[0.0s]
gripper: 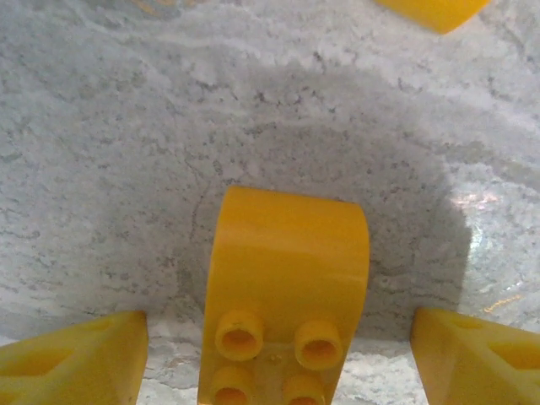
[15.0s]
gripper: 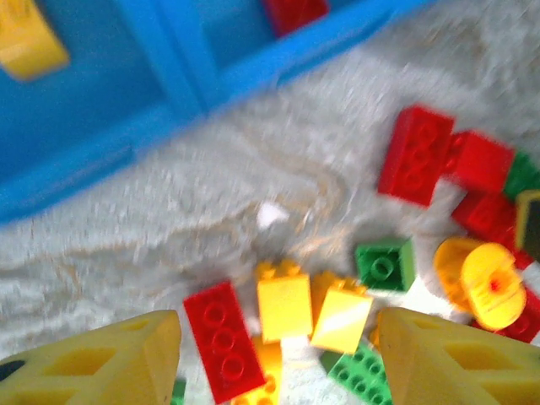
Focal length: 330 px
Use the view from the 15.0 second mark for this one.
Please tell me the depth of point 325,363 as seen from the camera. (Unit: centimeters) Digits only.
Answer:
23.3
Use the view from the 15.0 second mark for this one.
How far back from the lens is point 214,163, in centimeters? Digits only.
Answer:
22.0
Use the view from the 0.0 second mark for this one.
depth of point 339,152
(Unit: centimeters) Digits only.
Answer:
7.4
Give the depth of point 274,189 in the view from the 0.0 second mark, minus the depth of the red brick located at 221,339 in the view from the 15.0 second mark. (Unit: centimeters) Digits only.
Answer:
-12.4
